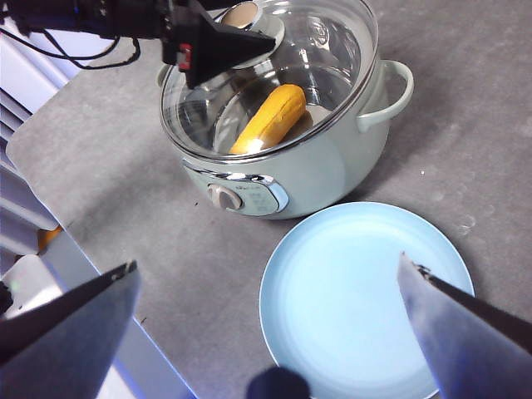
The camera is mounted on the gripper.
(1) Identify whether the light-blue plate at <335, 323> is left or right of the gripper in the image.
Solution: right
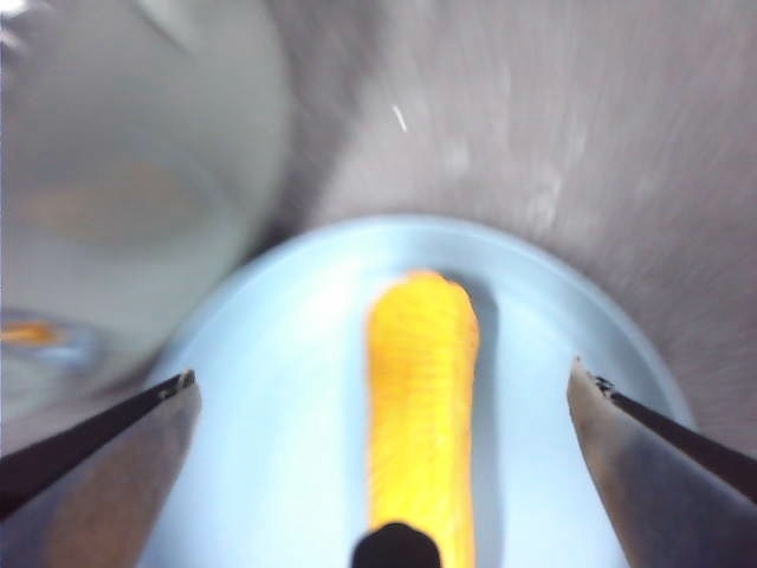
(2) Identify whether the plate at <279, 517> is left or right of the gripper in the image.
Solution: left
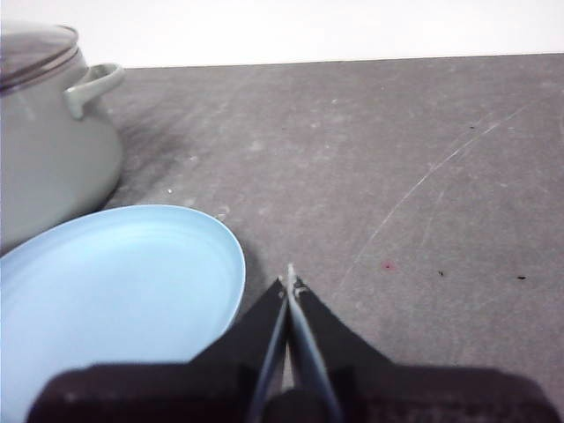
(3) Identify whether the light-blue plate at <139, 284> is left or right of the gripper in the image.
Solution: left
